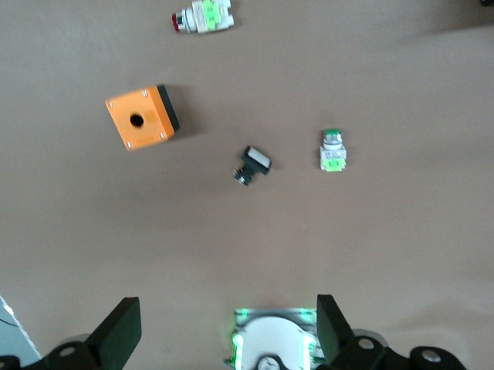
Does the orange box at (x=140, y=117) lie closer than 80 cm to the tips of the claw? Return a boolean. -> True
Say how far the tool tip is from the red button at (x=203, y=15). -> 15.1 in.
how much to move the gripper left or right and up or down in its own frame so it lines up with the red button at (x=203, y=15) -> Left 2.1 in, up 10.8 in.
